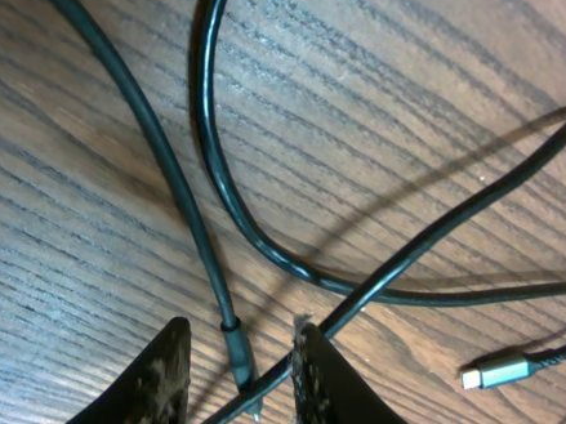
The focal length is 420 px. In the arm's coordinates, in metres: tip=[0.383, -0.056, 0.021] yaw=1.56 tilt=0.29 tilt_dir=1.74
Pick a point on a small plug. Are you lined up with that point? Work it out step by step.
Small plug: at (499, 371)
Where the gripper would land: (216, 272)
Error right in the picture ≈ 0.123 m
Error up in the picture ≈ -0.072 m
Picture right, in the arm's axes = (cos(yaw), sin(yaw)) = (cos(1.56), sin(1.56)) = (0.011, 1.000)
Picture up, in the arm's axes = (-sin(yaw), cos(yaw)) = (-1.000, 0.011)
Move = error right × picture right + error up × picture up = 0.123 × (0.011, 1.000) + (-0.072) × (-1.000, 0.011) = (0.073, 0.122) m
Goal = tip + move = (0.383, -0.056) + (0.073, 0.122) = (0.456, 0.066) m
Distance to move = √(0.073² + 0.122²) = 0.142 m
Lined up (within 0.02 m)? 0.142 ≥ 0.02, so no
